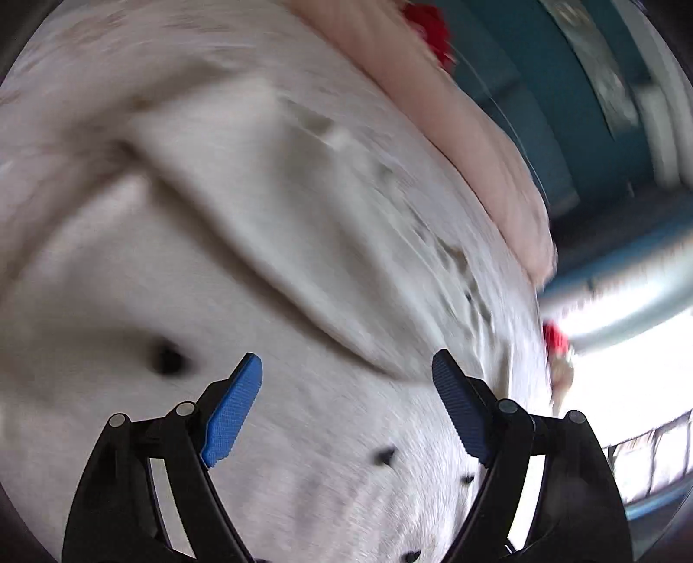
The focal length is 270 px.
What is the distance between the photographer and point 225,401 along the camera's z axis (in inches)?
2.93

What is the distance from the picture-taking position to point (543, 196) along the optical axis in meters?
1.479

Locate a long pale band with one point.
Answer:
(260, 208)

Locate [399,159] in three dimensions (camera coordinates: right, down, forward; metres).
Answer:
(0.090, -0.208, 0.410)

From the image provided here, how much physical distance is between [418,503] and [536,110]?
190.6 cm

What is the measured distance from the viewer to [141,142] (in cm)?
12.5

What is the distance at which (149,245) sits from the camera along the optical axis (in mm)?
110

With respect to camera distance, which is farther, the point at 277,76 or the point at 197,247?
the point at 277,76

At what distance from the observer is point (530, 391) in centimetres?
60.2

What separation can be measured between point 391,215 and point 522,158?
1207 mm

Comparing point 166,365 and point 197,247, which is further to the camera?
point 197,247

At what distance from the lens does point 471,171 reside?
740mm

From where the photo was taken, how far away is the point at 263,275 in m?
0.157

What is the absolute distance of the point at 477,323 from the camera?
36.7 centimetres

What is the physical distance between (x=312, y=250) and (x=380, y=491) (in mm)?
188

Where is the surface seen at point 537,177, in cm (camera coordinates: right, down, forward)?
(132.1, -72.8, 138.7)

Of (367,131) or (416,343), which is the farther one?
(367,131)

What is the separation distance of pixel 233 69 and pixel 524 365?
888mm
